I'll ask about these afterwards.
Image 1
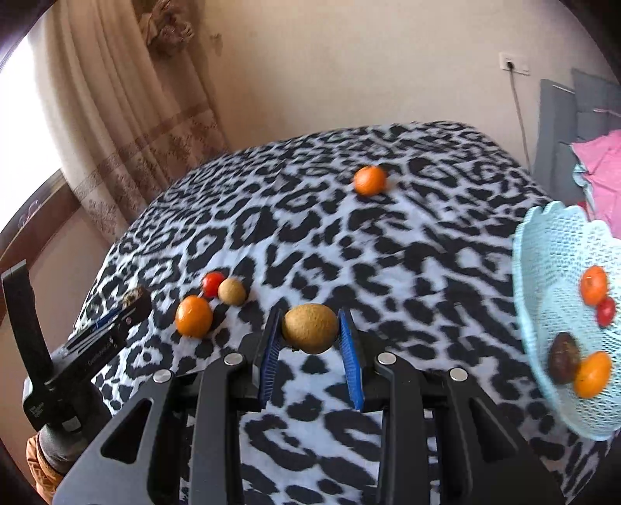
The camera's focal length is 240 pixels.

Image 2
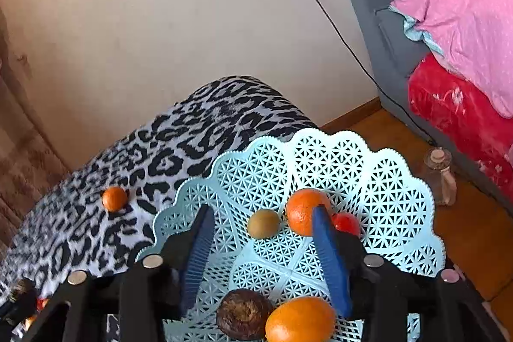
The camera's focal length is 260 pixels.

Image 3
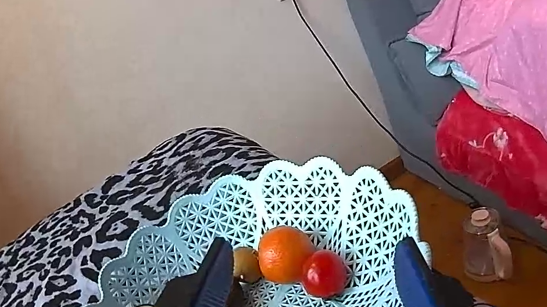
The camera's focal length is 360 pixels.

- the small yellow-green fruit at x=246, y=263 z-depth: 23.2 centimeters
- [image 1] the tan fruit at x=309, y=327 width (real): 2.7 centimeters
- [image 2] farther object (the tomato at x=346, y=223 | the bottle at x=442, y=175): The bottle
